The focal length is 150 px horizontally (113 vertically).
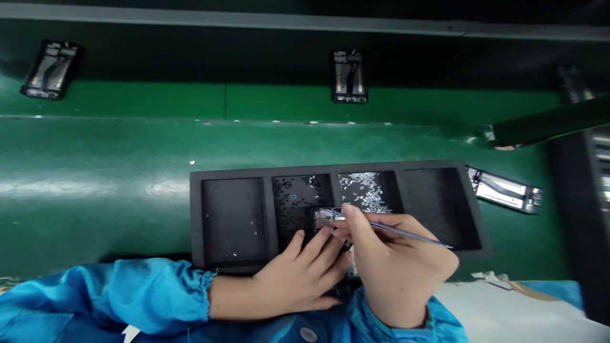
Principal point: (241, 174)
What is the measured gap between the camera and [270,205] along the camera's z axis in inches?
9.83

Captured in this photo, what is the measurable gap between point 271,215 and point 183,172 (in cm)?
18.9

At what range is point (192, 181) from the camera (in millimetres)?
252

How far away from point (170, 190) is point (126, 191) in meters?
0.079

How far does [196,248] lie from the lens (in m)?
0.238

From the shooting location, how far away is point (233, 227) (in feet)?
0.866

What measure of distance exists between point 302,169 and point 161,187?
259 mm

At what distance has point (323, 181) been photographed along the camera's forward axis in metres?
0.279

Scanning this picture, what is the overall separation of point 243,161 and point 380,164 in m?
0.245

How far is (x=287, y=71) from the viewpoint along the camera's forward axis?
0.328 m

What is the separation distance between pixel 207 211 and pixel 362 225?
21.9cm

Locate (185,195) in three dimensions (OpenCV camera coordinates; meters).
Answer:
(-0.104, 0.052, 0.279)

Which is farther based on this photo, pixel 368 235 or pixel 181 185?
pixel 181 185

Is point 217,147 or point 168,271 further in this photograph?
point 217,147

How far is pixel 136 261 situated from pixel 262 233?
0.210 metres

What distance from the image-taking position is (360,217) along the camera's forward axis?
0.176m

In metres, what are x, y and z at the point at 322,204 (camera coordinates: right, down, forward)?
(0.145, 0.073, 0.273)

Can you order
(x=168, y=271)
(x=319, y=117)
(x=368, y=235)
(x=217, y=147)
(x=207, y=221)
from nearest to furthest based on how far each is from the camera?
1. (x=368, y=235)
2. (x=168, y=271)
3. (x=207, y=221)
4. (x=217, y=147)
5. (x=319, y=117)

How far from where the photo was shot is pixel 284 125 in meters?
0.308

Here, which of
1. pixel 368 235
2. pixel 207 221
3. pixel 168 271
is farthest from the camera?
pixel 207 221

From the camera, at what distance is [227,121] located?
0.306 m

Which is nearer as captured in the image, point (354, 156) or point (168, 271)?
point (168, 271)

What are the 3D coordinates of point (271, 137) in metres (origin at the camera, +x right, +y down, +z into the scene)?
(0.058, -0.097, 0.299)
